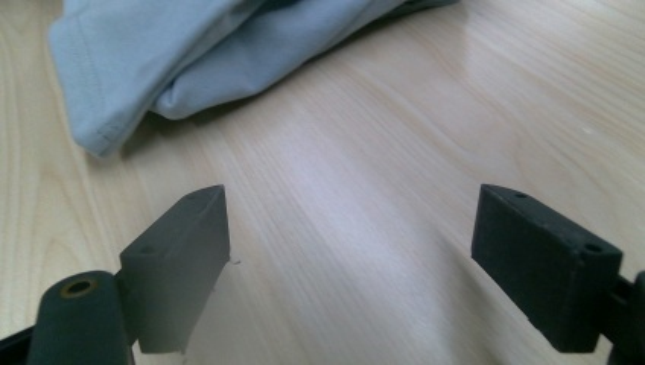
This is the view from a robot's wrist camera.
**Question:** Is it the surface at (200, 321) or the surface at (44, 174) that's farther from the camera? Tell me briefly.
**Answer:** Looks like the surface at (44, 174).

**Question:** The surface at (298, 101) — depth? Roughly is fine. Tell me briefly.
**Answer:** It's roughly 16 centimetres from the lens.

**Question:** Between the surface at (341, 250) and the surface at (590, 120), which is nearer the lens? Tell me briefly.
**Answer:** The surface at (341, 250) is closest.

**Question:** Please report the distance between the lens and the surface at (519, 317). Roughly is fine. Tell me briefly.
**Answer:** It's 10 centimetres away.

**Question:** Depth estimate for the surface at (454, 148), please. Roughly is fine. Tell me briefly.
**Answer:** 14 centimetres from the camera.

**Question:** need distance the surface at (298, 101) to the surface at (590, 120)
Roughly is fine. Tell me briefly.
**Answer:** Looks like 13 centimetres.

